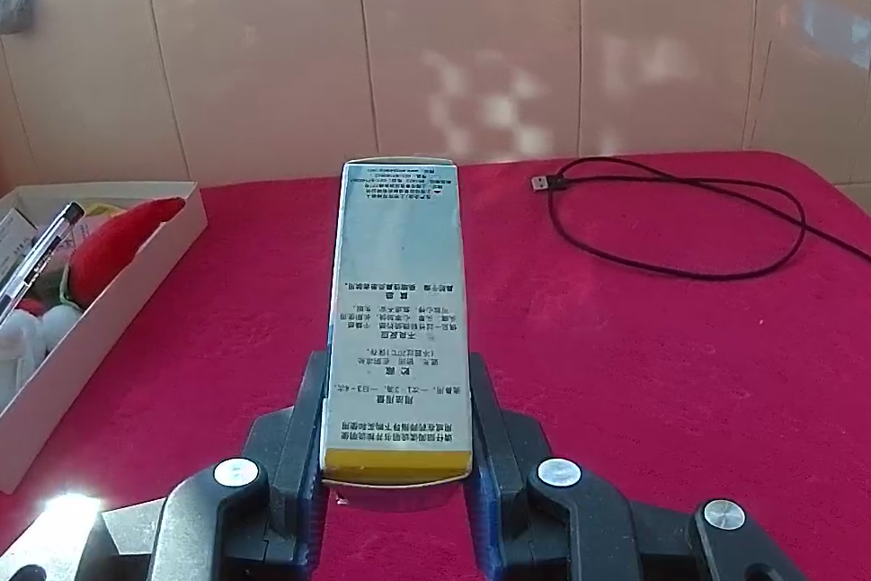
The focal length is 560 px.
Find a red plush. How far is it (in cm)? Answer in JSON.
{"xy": [111, 247], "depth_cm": 34.0}
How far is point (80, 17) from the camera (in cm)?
45.7
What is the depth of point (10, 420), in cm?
24.0
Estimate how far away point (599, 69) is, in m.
0.480
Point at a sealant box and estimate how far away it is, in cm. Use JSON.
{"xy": [396, 422], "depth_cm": 8.6}
